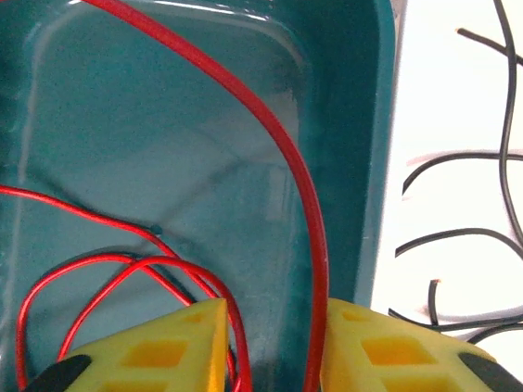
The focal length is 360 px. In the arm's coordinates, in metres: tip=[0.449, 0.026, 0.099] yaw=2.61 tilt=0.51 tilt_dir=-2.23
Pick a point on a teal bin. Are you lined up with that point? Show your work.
Teal bin: at (89, 114)
Where the gripper would land: (259, 264)
Error right in the image ≈ -0.078 m
Error up in the image ≈ 0.070 m
Image right, in the arm's axes = (cos(yaw), sin(yaw)) = (cos(2.61), sin(2.61)) = (-0.862, 0.507)
Image up, in the arm's axes = (-sin(yaw), cos(yaw)) = (-0.507, -0.862)
Move = error right · image right + error up · image up = -0.078 · (-0.862, 0.507) + 0.070 · (-0.507, -0.862) = (0.032, -0.100) m
Target = tip + move = (0.449, 0.026) + (0.032, -0.100) = (0.481, -0.074) m
Distance to move = √(0.032² + (-0.100)²) = 0.105 m
Lined up (within 0.02 m)? 0.105 ≥ 0.02, so no
